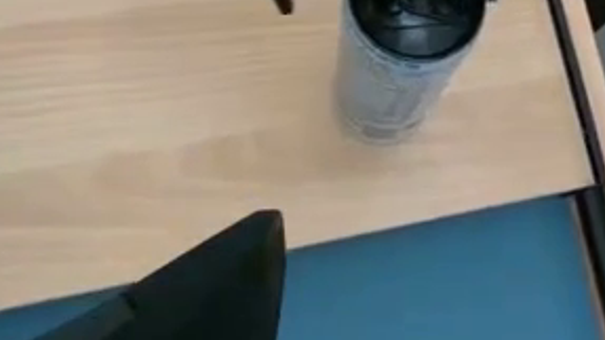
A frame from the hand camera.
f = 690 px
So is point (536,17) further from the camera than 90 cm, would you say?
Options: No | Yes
No
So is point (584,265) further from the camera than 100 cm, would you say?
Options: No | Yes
No
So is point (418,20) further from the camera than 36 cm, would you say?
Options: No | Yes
No
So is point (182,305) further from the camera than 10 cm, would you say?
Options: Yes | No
No
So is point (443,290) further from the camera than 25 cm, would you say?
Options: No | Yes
Yes
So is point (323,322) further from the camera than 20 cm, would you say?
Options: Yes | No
Yes
